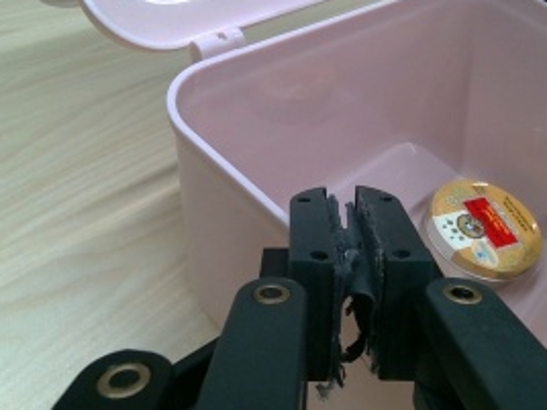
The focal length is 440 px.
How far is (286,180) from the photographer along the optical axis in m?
0.25

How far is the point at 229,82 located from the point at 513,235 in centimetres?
18.8

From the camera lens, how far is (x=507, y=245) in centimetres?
24.7

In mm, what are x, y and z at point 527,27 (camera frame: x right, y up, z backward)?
(142, 99, -236)

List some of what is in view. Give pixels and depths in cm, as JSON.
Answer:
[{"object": "round gold disc", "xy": [486, 231], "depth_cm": 25.2}]

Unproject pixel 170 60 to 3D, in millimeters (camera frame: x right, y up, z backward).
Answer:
(-84, 119, -367)

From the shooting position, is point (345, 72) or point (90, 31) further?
point (90, 31)

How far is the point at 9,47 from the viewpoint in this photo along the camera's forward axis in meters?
0.35

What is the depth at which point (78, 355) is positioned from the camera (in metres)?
0.21

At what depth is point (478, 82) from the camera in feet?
0.89

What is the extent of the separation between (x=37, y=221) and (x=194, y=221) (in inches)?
5.00

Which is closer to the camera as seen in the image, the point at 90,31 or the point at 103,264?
the point at 103,264

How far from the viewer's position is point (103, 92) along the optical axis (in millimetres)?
332

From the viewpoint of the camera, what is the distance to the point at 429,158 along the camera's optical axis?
0.32m

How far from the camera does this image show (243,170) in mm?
219

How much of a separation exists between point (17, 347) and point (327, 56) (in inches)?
7.84

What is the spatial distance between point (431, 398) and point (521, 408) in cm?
2.5

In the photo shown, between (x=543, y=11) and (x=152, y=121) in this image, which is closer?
(x=543, y=11)
